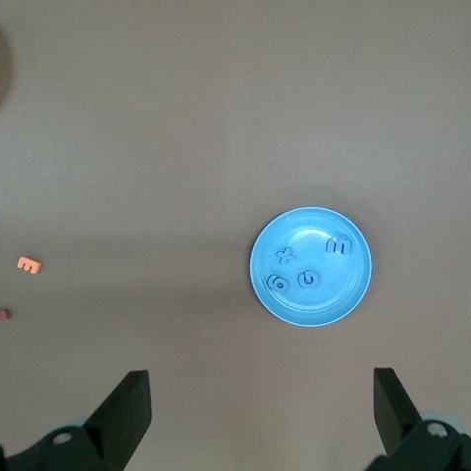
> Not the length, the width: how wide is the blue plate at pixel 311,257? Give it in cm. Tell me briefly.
The blue plate at pixel 311,257 measures 19.7 centimeters across.
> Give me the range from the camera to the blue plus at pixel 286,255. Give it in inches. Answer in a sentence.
In this image, the depth of the blue plus at pixel 286,255 is roughly 25.0 inches.
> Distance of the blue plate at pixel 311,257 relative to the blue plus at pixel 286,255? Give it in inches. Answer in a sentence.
The distance separating the blue plus at pixel 286,255 and the blue plate at pixel 311,257 is roughly 1.7 inches.
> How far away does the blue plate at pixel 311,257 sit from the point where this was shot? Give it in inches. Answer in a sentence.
The range from the camera to the blue plate at pixel 311,257 is 25.0 inches.
